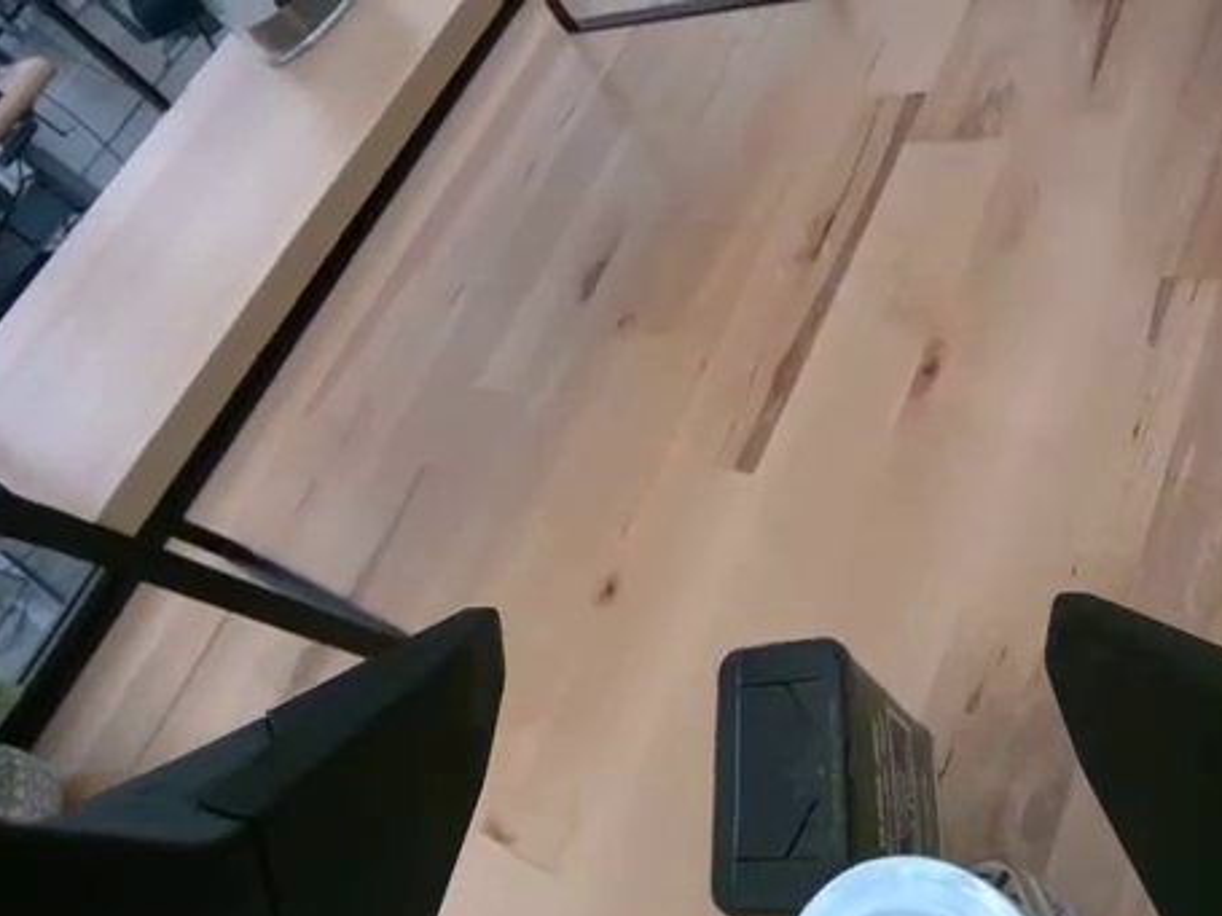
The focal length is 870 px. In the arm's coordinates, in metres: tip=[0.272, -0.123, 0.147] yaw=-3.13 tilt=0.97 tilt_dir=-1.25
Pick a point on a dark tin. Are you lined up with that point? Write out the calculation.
Dark tin: at (815, 774)
Where the gripper would land if lowered straight down: (972, 847)
Offset right in the image ≈ -0.018 m
Offset up in the image ≈ 0.003 m
Image right, in the arm's axes = (cos(yaw), sin(yaw)) = (cos(-3.13), sin(-3.13)) = (-1.000, -0.012)
Image up, in the arm's axes = (-sin(yaw), cos(yaw)) = (0.012, -1.000)
Move = offset right × image right + offset up × image up = -0.018 × (-1.000, -0.012) + 0.003 × (0.012, -1.000) = (0.018, -0.003) m
Goal = tip + move = (0.272, -0.123) + (0.018, -0.003) = (0.290, -0.126) m
Length of the move = √(0.018² + (-0.003)²) = 0.018 m
Lined up (within 0.02 m)? 0.018 < 0.02, so yes
